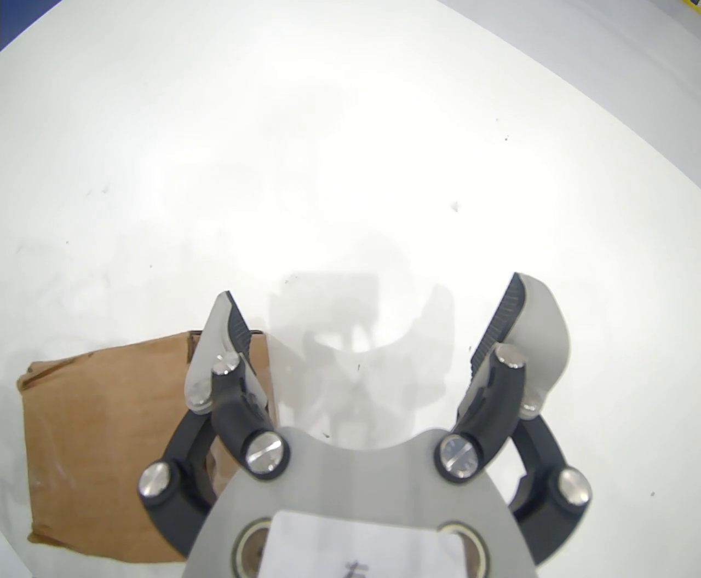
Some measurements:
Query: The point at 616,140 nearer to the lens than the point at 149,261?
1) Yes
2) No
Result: 2)
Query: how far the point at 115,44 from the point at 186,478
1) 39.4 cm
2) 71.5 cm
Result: 1)
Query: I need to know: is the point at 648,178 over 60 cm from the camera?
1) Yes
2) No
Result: 2)
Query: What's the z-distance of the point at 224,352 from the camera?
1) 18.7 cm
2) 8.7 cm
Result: 2)
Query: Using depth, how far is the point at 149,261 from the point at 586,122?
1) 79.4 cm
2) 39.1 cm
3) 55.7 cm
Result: 2)
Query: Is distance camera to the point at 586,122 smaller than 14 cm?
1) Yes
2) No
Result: 2)
